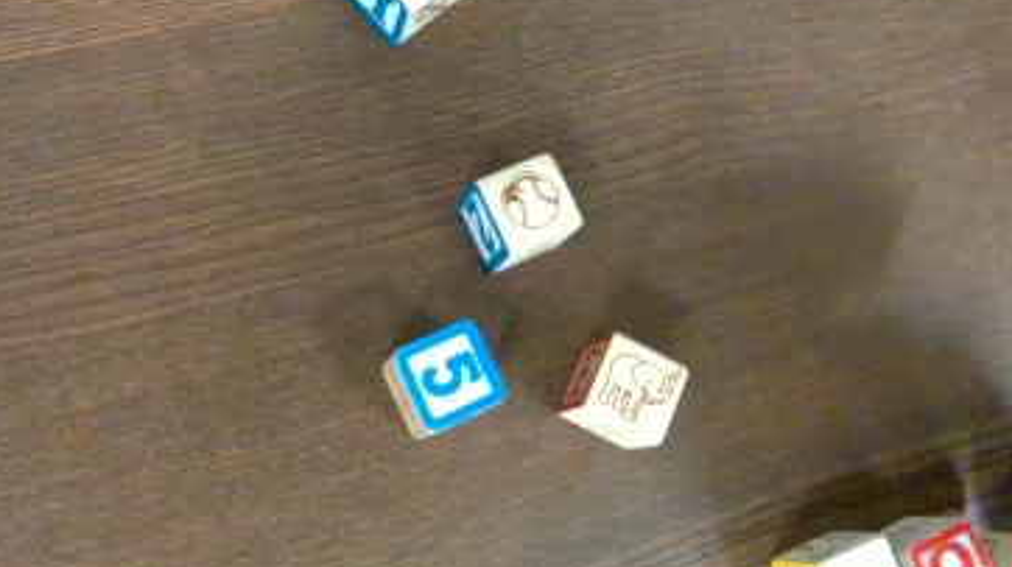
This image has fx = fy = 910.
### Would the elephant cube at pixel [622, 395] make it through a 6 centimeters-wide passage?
Yes.

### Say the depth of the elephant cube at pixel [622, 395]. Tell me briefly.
Maybe 31 centimeters.

